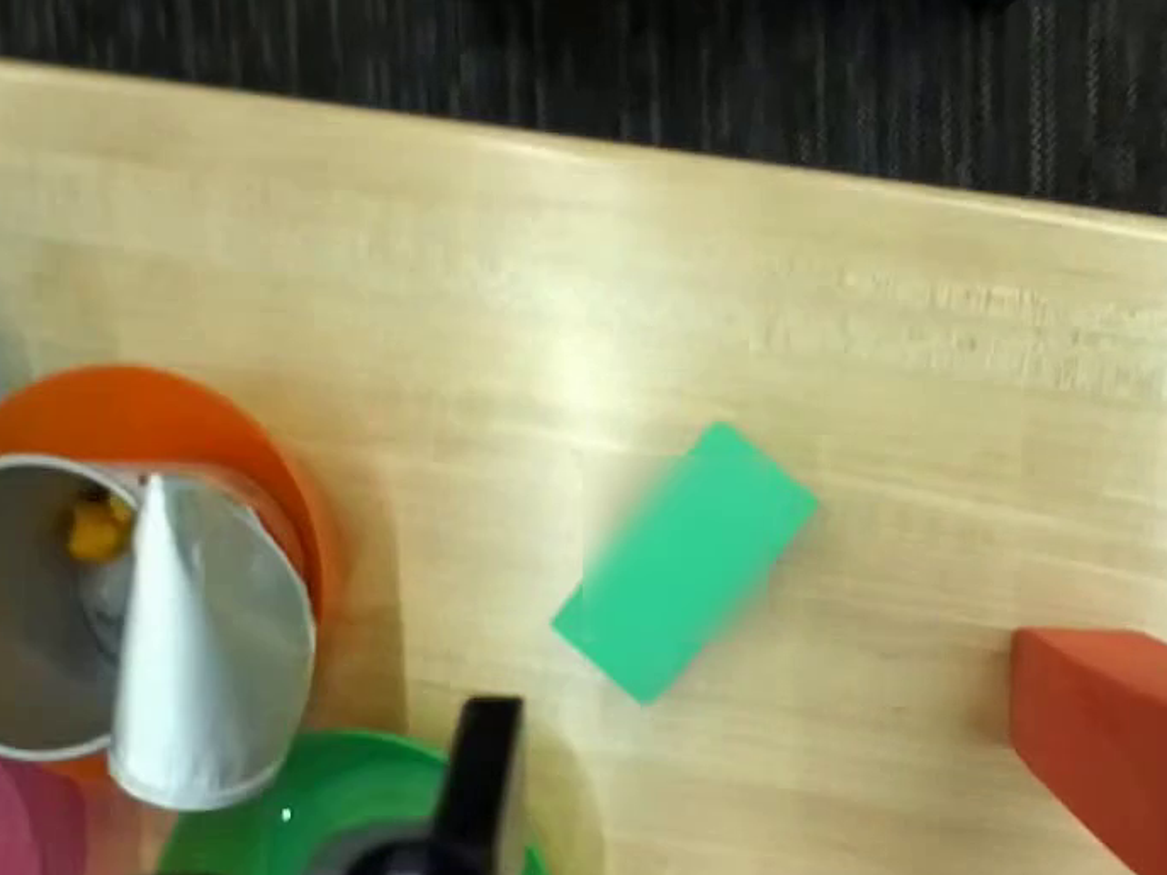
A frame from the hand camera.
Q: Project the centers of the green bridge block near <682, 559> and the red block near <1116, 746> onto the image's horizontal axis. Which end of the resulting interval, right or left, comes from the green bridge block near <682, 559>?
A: left
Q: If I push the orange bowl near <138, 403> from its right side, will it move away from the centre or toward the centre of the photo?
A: away from the centre
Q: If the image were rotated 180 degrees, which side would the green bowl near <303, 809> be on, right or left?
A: right
